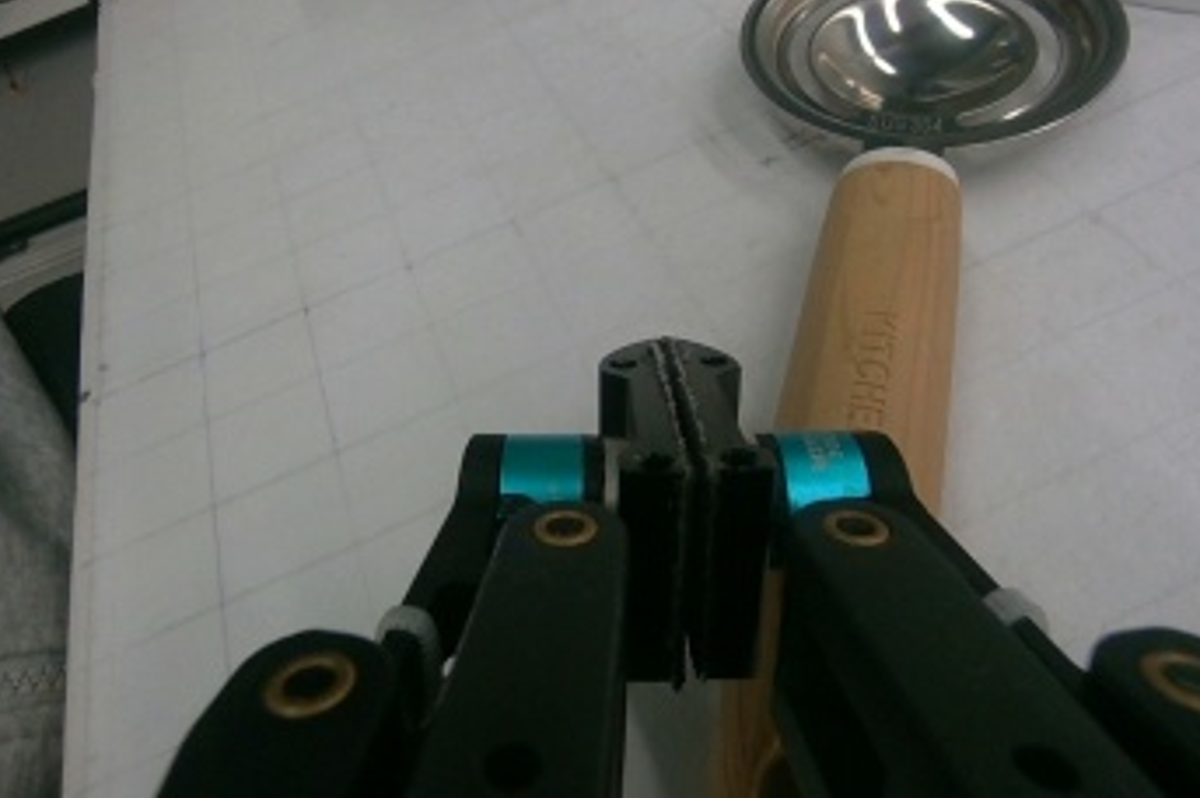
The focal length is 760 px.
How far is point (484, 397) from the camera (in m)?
0.138
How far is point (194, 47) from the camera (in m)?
0.240
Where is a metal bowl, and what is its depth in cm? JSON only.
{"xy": [925, 54], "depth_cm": 15.6}
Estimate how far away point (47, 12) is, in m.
1.456
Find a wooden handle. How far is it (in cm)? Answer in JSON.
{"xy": [876, 334], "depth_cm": 10.7}
